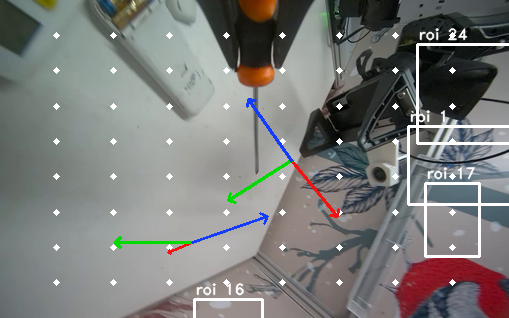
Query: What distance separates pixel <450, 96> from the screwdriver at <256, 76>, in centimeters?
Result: 28.8 centimeters.
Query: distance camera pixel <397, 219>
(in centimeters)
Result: 54.2 centimeters.
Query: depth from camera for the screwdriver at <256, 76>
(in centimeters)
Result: 8.2 centimeters.
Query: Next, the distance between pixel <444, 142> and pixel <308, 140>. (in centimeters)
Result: 54.7 centimeters.
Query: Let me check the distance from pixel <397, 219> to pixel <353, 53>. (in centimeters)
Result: 61.9 centimeters.
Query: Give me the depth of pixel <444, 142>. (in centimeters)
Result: 53.0 centimeters.
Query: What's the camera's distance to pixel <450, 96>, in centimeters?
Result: 22.5 centimeters.
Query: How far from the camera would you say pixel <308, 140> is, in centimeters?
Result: 27.3 centimeters.
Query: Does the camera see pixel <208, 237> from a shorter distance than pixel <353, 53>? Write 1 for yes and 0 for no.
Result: 1
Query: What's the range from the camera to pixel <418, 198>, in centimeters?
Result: 52.7 centimeters.
